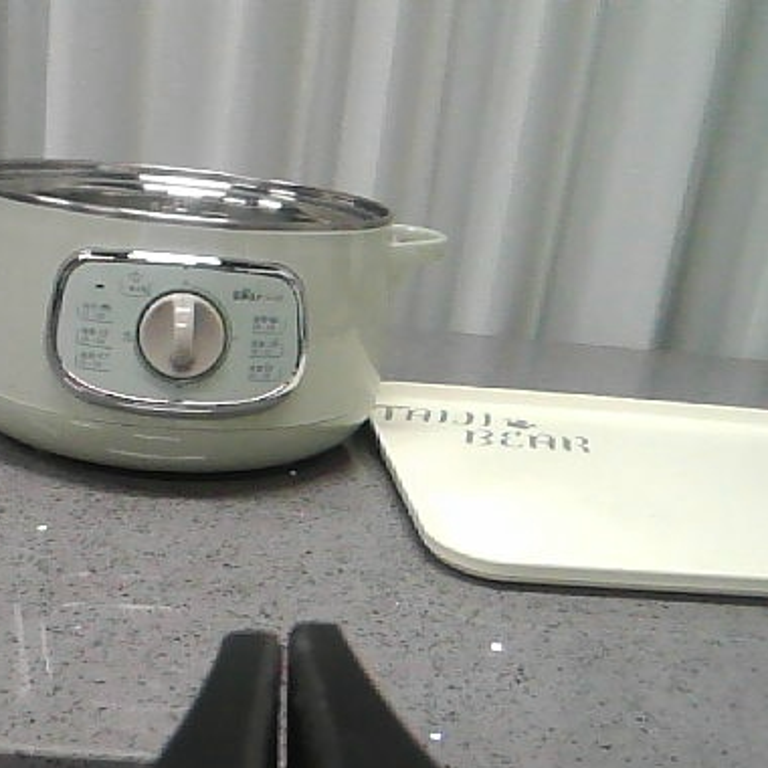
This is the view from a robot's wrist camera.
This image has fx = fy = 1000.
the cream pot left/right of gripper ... left
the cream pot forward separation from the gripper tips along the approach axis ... 33 centimetres
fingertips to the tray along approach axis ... 38 centimetres
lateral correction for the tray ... right: 14 centimetres
